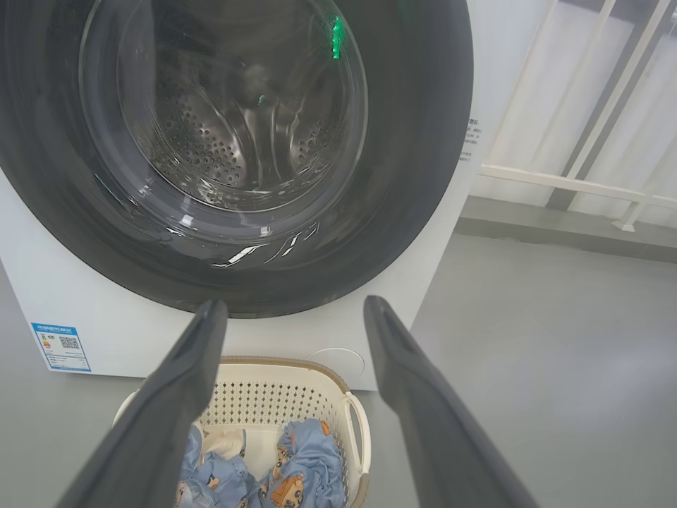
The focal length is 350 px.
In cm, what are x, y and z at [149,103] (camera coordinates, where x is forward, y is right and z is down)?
(35.0, -20.2, -16.1)

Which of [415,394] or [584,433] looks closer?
[415,394]

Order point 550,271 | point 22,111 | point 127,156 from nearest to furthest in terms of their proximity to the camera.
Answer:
1. point 22,111
2. point 127,156
3. point 550,271

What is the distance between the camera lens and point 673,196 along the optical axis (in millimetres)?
1350

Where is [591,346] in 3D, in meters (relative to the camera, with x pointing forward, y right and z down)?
(0.885, 0.600, 0.219)

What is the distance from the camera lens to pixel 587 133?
4.100ft

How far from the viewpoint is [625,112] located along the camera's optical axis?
119.2cm

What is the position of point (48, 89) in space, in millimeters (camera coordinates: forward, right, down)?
(290, -269, -154)

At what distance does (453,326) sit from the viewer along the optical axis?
2.786 ft

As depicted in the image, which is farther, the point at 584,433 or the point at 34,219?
the point at 584,433

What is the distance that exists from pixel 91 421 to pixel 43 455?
2.73 inches

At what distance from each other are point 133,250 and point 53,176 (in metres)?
0.109

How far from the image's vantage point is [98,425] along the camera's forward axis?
48.9 cm

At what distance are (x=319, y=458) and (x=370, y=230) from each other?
0.938 ft

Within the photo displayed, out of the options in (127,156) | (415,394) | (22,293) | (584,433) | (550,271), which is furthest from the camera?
(550,271)

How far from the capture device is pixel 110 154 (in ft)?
1.146

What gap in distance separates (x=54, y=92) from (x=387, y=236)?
1.178ft

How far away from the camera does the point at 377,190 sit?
14.66 inches

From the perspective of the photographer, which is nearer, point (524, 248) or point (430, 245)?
point (430, 245)

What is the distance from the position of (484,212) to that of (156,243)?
3.856ft

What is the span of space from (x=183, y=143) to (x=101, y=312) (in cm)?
27.1

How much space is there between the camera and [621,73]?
1126 millimetres

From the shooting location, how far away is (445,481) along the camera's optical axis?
0.068 m
